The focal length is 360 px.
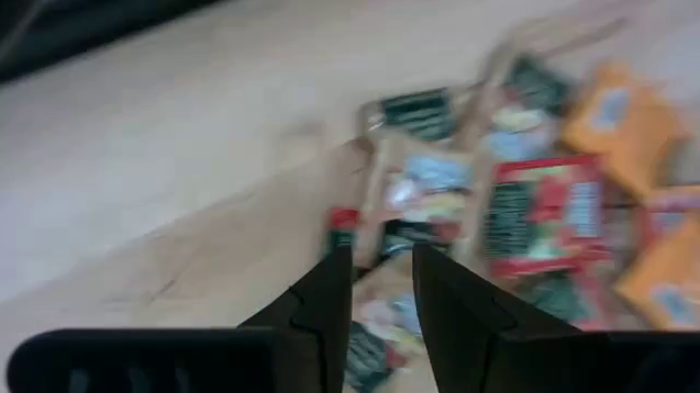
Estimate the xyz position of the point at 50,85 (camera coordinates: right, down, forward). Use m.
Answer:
(-0.147, -0.054, 0.174)

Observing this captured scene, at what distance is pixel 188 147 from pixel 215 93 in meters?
0.031

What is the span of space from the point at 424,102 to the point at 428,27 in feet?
0.142

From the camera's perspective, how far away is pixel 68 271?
0.174 meters

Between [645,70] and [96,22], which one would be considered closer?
[96,22]

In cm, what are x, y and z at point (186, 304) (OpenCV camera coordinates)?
(-8.4, 5.6, 18.3)

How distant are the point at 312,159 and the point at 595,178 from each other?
169 millimetres

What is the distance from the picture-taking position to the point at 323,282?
7.8 centimetres

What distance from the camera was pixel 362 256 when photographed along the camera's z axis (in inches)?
7.63

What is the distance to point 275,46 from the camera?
19.0 cm

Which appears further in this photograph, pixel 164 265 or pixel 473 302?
pixel 164 265

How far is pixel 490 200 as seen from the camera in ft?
0.668

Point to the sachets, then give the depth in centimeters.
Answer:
[537,208], 20.6 centimeters

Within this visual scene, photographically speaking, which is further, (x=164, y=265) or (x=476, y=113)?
(x=476, y=113)

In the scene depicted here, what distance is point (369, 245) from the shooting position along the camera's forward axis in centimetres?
19.4

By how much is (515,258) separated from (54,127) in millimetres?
254

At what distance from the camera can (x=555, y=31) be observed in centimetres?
21.5

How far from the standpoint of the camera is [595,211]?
21.1 centimetres
